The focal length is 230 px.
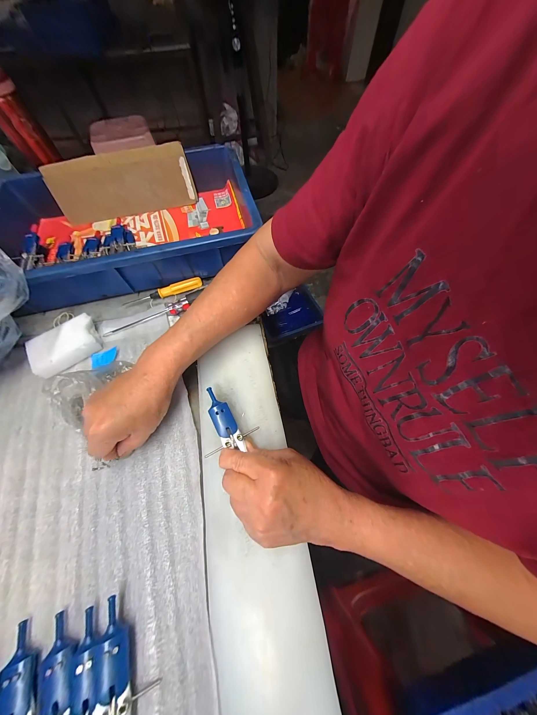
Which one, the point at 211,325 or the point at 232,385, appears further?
the point at 232,385

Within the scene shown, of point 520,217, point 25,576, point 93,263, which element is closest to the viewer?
point 520,217

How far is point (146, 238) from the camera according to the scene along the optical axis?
0.432 m

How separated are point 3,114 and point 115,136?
1006 mm

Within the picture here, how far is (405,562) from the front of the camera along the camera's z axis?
183 mm

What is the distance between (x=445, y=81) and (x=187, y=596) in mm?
387

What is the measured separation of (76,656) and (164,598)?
2.52 inches

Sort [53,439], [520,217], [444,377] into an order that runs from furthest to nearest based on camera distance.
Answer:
[53,439] → [444,377] → [520,217]

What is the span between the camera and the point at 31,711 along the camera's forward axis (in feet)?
0.558

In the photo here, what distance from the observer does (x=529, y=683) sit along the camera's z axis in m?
0.241

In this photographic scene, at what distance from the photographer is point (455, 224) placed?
0.128 meters

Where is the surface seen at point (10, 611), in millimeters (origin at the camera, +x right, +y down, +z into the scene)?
(-225, 221, 198)

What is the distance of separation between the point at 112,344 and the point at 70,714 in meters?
0.327

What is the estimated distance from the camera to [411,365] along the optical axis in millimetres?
167

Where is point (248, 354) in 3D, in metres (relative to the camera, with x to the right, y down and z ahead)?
(-0.026, -0.004, 0.302)

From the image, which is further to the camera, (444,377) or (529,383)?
(444,377)

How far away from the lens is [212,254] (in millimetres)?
330

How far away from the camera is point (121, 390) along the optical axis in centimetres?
21.8

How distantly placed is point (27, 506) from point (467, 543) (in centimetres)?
41.2

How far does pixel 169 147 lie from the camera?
41.5 cm

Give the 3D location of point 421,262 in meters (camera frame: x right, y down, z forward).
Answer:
(0.099, -0.062, 0.147)

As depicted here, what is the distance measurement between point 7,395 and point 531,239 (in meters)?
0.512

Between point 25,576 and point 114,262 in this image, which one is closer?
point 25,576
